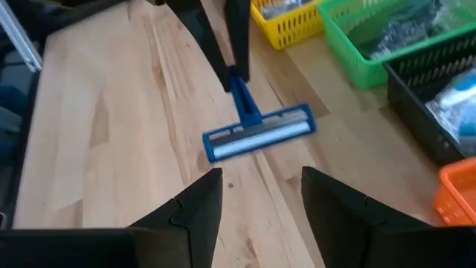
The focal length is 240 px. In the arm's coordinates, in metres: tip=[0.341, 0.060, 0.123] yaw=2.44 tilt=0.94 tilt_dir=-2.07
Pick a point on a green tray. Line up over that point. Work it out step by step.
Green tray: at (344, 13)
Where the gripper would land: (296, 230)
Error right in the picture ≈ 0.091 m
Error up in the picture ≈ 0.242 m
Picture right, in the arm's axes = (cos(yaw), sin(yaw)) = (cos(2.44), sin(2.44)) = (-0.764, 0.645)
Picture up, in the arm's axes = (-sin(yaw), cos(yaw)) = (-0.645, -0.764)
Move = error right × picture right + error up × picture up = 0.091 × (-0.764, 0.645) + 0.242 × (-0.645, -0.764) = (-0.226, -0.126) m
Target = tip + move = (0.341, 0.060) + (-0.226, -0.126) = (0.115, -0.066) m
Length of the move = √((-0.226)² + (-0.126)²) = 0.259 m
Lined up to begin with (within 0.02 m)? 0.259 ≥ 0.02, so no
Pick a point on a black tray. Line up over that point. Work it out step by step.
Black tray: at (422, 71)
Where the gripper would land: (296, 230)
Error right in the picture ≈ 0.144 m
Error up in the picture ≈ 0.140 m
Picture right, in the arm's axes = (cos(yaw), sin(yaw)) = (cos(2.44), sin(2.44)) = (-0.764, 0.645)
Picture up, in the arm's axes = (-sin(yaw), cos(yaw)) = (-0.645, -0.764)
Move = error right × picture right + error up × picture up = 0.144 × (-0.764, 0.645) + 0.140 × (-0.645, -0.764) = (-0.200, -0.014) m
Target = tip + move = (0.341, 0.060) + (-0.200, -0.014) = (0.141, 0.046) m
Length of the move = √((-0.200)² + (-0.014)²) = 0.200 m
Lined up to begin with (within 0.02 m)? 0.200 ≥ 0.02, so no
